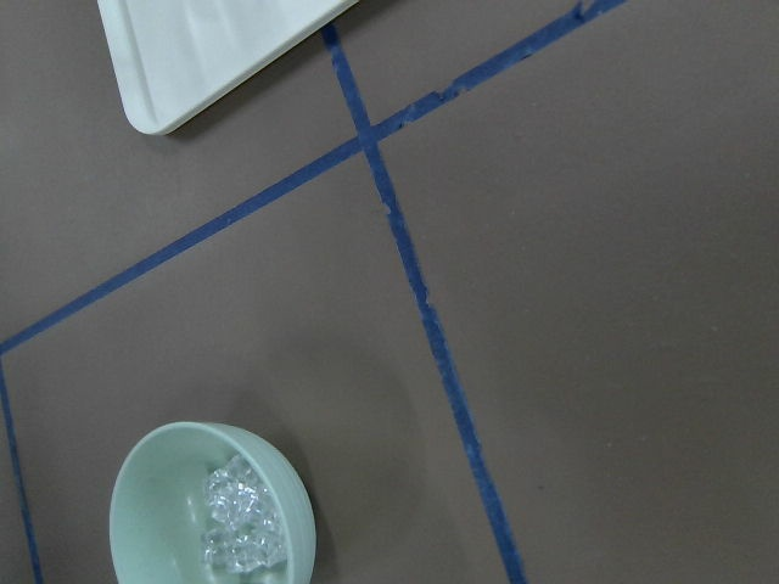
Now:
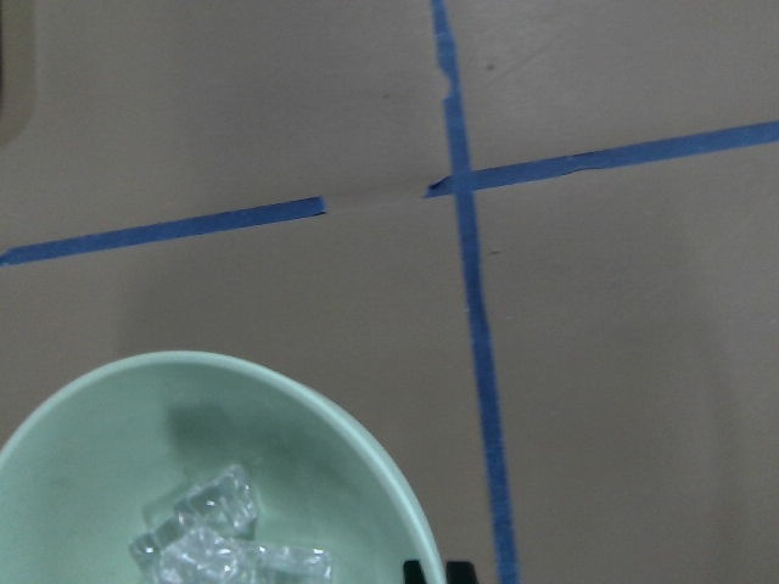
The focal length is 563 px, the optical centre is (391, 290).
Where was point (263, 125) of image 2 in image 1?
out of view
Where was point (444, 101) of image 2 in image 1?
out of view
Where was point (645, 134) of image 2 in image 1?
out of view
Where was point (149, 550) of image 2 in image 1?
out of view
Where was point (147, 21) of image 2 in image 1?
out of view
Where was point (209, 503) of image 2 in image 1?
out of view
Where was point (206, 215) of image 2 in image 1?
out of view
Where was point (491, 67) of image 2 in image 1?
out of view
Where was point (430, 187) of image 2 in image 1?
out of view
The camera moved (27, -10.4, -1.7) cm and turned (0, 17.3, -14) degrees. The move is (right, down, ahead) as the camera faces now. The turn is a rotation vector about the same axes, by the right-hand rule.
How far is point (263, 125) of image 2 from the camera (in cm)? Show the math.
In image 1: out of view, so can't triangulate
Depth ≈ 30.4 cm
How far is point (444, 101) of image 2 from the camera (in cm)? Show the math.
In image 1: out of view, so can't triangulate
Depth ≈ 29.1 cm
